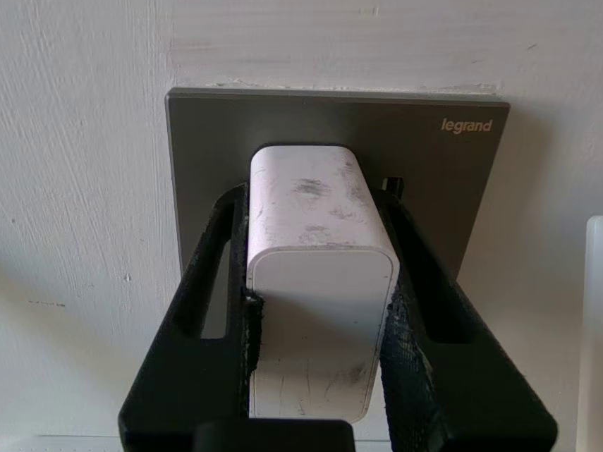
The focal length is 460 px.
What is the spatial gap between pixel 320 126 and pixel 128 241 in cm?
7.3

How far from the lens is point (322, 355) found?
0.336ft

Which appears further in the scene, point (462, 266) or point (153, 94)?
point (462, 266)

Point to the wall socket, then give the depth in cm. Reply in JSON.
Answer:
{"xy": [437, 168], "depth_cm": 13.1}

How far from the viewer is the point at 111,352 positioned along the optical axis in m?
0.172

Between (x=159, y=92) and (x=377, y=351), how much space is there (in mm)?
86

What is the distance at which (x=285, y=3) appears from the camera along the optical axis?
0.113 m

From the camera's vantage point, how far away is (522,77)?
0.425ft

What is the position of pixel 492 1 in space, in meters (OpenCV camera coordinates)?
(0.048, -0.056, 0.119)

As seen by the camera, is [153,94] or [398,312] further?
[153,94]

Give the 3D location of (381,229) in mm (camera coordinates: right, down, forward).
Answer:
(16, 1, 97)

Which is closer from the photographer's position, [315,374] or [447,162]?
[315,374]

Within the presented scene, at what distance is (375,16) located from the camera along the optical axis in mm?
117

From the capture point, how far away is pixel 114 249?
14.7 centimetres

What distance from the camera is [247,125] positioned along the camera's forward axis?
0.120 metres

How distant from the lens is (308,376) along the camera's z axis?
0.347 feet

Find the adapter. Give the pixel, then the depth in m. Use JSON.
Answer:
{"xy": [321, 273], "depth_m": 0.090}

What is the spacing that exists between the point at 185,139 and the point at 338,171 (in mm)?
41
